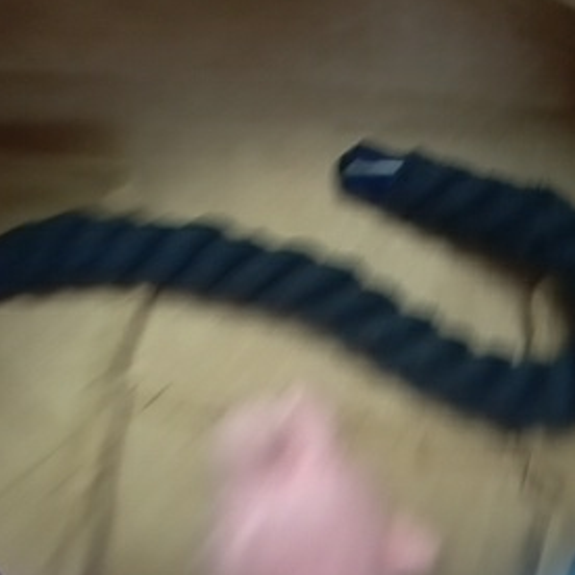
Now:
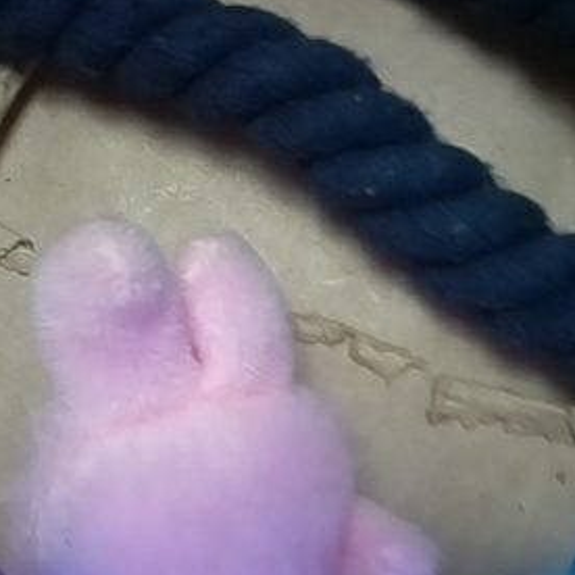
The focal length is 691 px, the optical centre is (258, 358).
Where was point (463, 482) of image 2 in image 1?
[447, 493]
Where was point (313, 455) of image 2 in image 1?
[364, 493]
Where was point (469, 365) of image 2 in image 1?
[440, 424]
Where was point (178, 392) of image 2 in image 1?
[292, 473]
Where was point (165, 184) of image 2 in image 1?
[244, 342]
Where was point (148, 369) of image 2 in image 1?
[277, 464]
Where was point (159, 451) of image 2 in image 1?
[288, 504]
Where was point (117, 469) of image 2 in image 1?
[268, 517]
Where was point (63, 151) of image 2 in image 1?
[178, 330]
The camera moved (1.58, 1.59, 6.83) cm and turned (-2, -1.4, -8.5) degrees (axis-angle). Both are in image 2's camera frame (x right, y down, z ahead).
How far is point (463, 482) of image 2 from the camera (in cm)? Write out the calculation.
In image 1: (447, 493)
Lens distortion: small
Corrected for the turn = (447, 493) rotated by (2, 1.4, 8.5) degrees = (444, 497)
Shift in x = 444 - 463 = -19 px
Pixels from centre = 444 - 258 = 186 px
Depth = (focal length * move right - pixels from centre * move ahead) / shift = (691 * 1.58 - 186 * 6.83) / (-19) = (1091.78 - 1270.38) / (-19) = -178.6 / (-19) = 9.4 cm
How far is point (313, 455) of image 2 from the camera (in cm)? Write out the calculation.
In image 1: (364, 493)
Lens distortion: small
Corrected for the turn = (364, 493) rotated by (2, 1.4, 8.5) degrees = (361, 484)
Shift in x = 361 - 313 = 48 px
Pixels from centre = 361 - 258 = 103 px
Depth = (focal length * move right - pixels from centre * move ahead) / shift = (691 * 1.58 - 103 * 6.83) / 48 = (1091.78 - 703.49) / 48 = 388.29 / 48 = 8.1 cm
